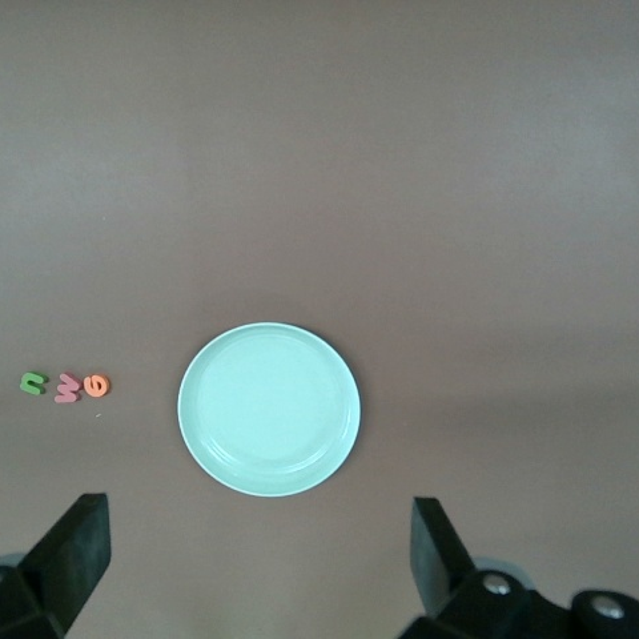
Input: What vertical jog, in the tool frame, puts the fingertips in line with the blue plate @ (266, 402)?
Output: 8 cm down
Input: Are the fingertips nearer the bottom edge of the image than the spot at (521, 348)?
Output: yes
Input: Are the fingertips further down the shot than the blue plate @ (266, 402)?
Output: yes
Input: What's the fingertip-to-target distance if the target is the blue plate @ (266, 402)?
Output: about 42 cm
